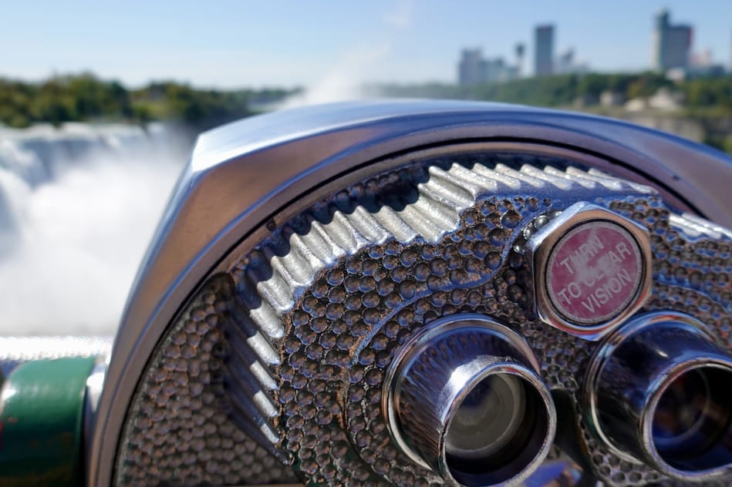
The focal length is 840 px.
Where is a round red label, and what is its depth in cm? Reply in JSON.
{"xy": [593, 273], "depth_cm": 24.4}
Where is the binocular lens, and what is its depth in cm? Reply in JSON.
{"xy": [709, 419], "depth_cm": 26.4}
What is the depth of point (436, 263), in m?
0.236
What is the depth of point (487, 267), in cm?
24.0
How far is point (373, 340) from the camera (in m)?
0.232
